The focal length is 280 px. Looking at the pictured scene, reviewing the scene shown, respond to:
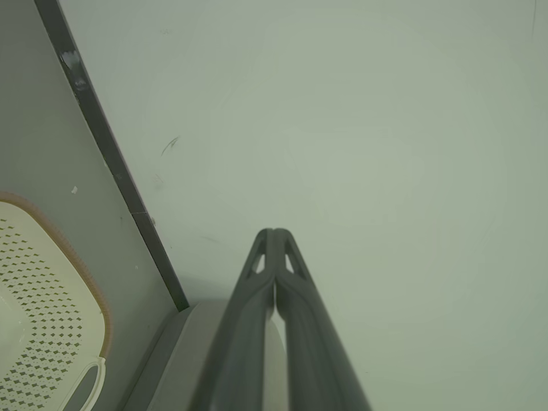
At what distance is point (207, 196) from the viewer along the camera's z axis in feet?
2.10

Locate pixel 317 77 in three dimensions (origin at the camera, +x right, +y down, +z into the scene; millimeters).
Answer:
(78, -227, 489)

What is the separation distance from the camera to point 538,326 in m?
0.68

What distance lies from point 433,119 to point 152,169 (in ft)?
1.90

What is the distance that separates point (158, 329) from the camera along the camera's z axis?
0.76m

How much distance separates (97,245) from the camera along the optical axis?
0.58 metres

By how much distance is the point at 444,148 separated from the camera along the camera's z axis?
512mm

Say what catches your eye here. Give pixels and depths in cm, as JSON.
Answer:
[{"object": "basket", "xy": [28, 268], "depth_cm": 37.6}]

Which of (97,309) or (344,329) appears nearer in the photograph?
(97,309)

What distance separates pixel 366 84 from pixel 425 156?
0.593 feet

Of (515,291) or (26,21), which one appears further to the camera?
(515,291)

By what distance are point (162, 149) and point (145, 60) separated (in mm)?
174

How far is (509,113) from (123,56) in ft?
2.31

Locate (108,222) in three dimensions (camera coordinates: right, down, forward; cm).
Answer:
(-36.6, 3.7, 62.2)

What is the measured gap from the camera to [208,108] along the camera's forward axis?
21.27 inches

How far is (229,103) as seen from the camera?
531 mm

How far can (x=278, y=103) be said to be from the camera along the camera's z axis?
1.704ft

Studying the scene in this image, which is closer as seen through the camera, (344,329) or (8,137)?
(8,137)
